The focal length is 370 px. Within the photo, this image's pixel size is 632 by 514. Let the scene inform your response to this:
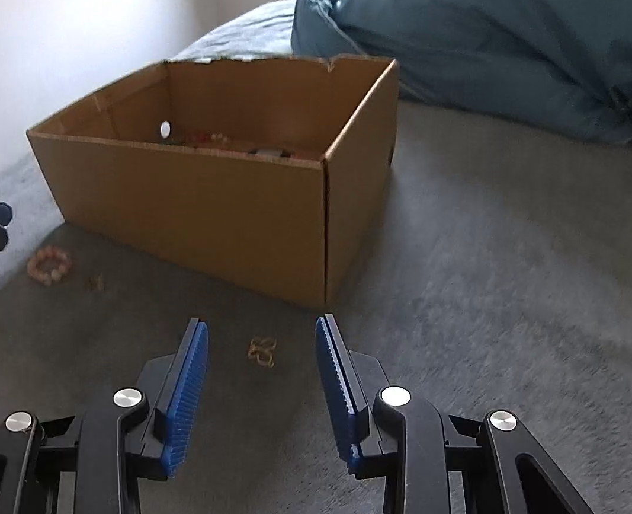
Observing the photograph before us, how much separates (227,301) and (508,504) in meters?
0.225

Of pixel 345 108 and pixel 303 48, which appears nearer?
pixel 345 108

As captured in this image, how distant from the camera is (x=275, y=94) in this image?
0.377 metres

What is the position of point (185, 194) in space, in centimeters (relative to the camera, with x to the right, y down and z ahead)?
(-7.9, -3.8, 21.2)

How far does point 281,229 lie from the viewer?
0.668ft

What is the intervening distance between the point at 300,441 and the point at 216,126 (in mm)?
386

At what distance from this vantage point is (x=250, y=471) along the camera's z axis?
163 millimetres

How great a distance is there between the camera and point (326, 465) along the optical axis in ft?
0.541

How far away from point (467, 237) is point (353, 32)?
41.6cm

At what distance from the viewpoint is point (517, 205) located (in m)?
0.316

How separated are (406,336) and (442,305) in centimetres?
3.8

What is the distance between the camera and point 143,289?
10.30 inches

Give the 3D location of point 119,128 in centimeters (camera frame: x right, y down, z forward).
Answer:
(-22.4, -15.0, 36.2)

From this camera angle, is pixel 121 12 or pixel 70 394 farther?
pixel 121 12

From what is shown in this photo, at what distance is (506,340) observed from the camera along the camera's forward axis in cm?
21.3

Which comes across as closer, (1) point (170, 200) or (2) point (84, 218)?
(1) point (170, 200)

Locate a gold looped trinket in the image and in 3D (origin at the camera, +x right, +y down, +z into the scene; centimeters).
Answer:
[260, 352], at (-3.3, 5.9, 22.0)

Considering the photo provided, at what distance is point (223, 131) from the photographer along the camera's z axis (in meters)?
0.434

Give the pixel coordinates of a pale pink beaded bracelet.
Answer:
(52,265)
